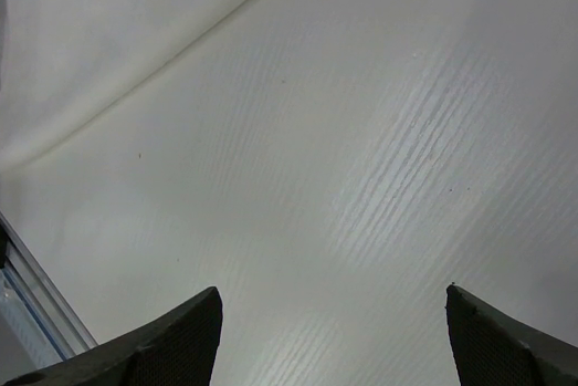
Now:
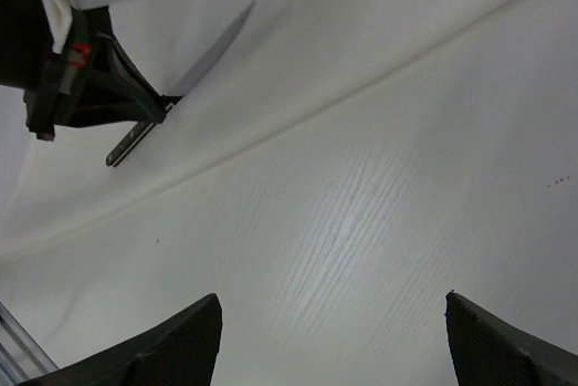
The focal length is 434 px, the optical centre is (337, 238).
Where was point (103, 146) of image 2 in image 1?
[71, 31]
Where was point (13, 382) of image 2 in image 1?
[29, 311]
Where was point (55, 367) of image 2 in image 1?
[61, 301]
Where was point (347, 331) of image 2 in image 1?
[371, 291]
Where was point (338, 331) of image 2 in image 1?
[359, 289]
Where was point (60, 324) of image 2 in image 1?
[58, 254]
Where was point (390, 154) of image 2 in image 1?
out of view
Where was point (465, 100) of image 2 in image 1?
out of view
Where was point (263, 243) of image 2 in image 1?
[258, 159]
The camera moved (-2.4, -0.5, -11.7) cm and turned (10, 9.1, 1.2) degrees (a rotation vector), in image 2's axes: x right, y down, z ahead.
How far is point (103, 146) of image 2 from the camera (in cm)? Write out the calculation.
In image 1: (71, 31)
Lens distortion: small
With the camera's turn undone = (71, 31) rotated by (-10, -9.1, -1.2) degrees = (-16, 106)
Shift in x = -16 - 103 = -119 px
Pixels from centre = -16 - 337 = -353 px
Depth = (focal length · move right - pixels from centre · move ahead) / shift = (434 · (-2.4) - (-353) · (-11.7)) / (-119) = (-1041.6 - 4130.1) / (-119) = -5171.7 / (-119) = 43.5 cm
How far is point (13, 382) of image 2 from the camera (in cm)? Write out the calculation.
In image 1: (29, 311)
Lens distortion: small
With the camera's turn undone = (29, 311) rotated by (-10, -9.1, -1.2) degrees = (-107, 418)
Shift in x = -107 - 13 = -120 px
Pixels from centre = -107 - 337 = -444 px
Depth = (focal length · move right - pixels from centre · move ahead) / shift = (434 · (-2.4) - (-444) · (-11.7)) / (-120) = (-1041.6 - 5194.8) / (-120) = -6236.4 / (-120) = 52.0 cm
